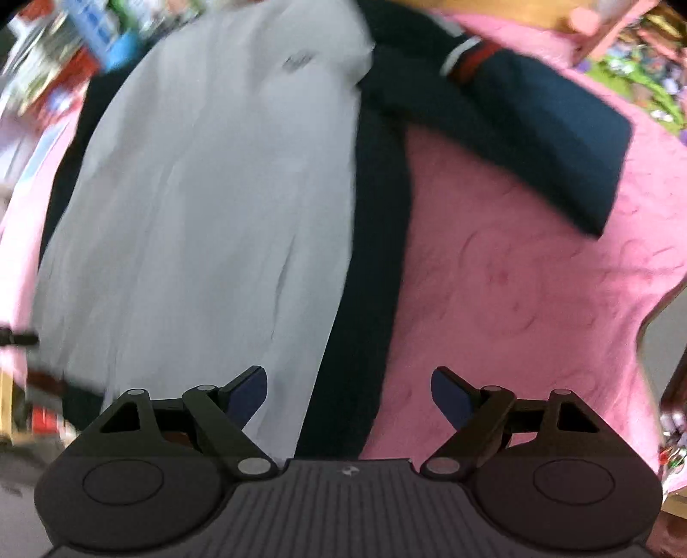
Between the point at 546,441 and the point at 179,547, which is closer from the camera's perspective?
the point at 179,547

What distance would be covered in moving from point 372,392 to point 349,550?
0.498ft

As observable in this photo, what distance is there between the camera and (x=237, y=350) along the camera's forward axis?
19.7 cm

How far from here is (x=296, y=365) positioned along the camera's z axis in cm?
19.1

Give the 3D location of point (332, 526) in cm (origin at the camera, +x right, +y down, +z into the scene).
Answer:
(-0.3, 3.6, 4.1)

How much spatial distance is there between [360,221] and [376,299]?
5.4 centimetres

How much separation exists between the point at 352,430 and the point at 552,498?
14.9 cm

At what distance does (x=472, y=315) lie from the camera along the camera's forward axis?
0.638ft

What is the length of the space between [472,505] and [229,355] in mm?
182

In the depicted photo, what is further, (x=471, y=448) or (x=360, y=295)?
(x=360, y=295)

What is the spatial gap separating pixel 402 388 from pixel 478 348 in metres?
0.05

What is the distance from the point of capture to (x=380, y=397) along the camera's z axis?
7.33 inches

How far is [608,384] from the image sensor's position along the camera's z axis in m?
0.16

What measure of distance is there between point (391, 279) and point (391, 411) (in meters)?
0.08

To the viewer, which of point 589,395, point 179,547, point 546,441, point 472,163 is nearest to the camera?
point 179,547

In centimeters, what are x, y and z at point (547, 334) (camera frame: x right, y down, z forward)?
(12.9, 2.6, 18.5)

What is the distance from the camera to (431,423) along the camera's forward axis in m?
0.18

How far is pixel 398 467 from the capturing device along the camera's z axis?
2.23 inches

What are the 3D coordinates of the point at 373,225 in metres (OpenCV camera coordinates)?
(0.015, -0.047, 0.214)

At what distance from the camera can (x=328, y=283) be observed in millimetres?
204

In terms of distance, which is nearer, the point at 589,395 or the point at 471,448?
the point at 471,448

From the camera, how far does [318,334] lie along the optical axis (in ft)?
0.64

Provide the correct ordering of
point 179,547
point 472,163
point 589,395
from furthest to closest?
point 472,163, point 589,395, point 179,547
